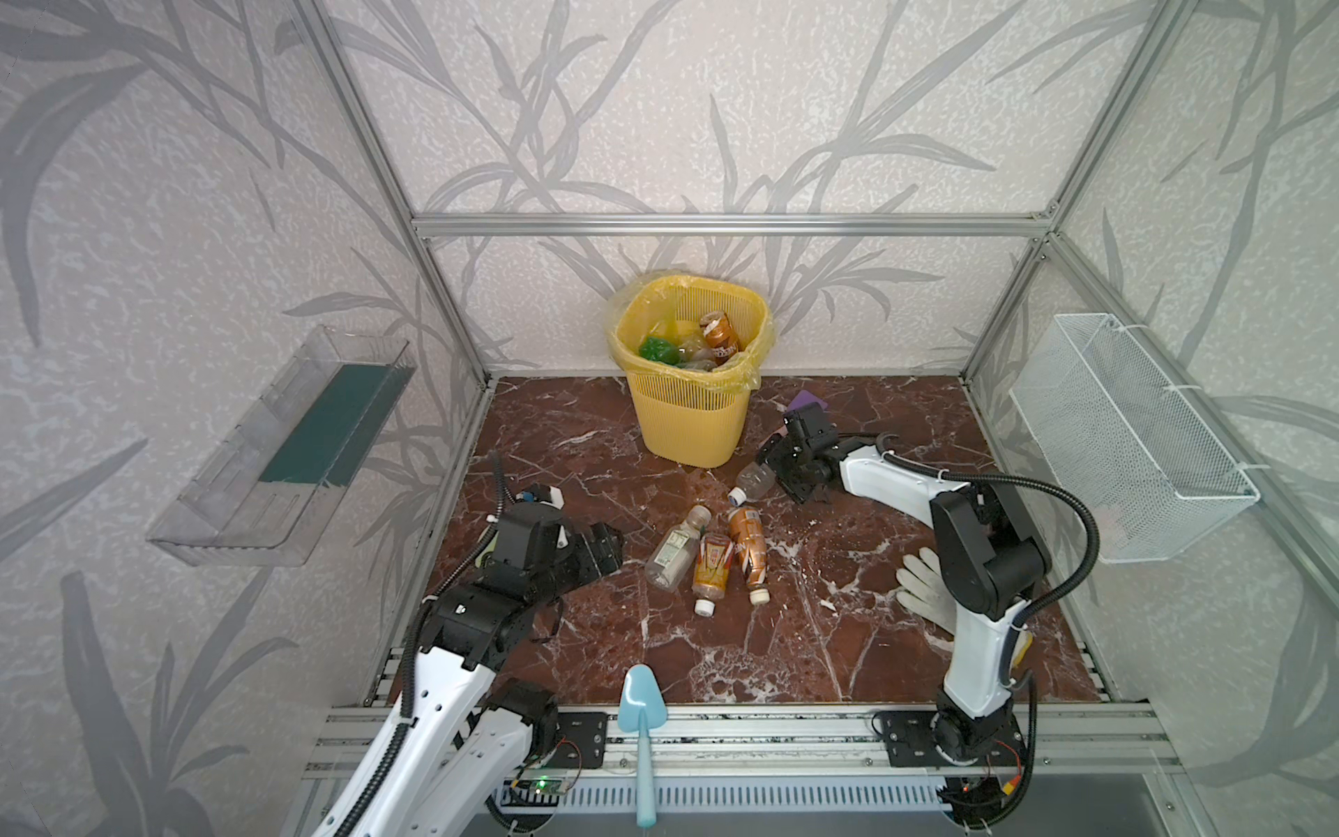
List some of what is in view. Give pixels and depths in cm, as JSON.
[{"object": "brown coffee bottle", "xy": [746, 527], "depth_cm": 91.8}, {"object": "brown Nescafe bottle", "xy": [722, 339], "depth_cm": 101.0}, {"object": "small green Sprite bottle", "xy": [660, 349], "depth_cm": 100.2}, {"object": "gold red tea bottle", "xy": [713, 559], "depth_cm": 88.0}, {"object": "yellow ribbed plastic bin", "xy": [700, 413], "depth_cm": 90.4}, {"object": "aluminium base rail", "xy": [703, 758], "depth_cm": 74.0}]
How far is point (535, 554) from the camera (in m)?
0.561
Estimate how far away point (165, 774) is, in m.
0.547
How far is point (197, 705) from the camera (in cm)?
58.0
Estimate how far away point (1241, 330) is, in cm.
65.7
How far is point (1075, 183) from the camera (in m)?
0.901
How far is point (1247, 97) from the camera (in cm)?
64.7
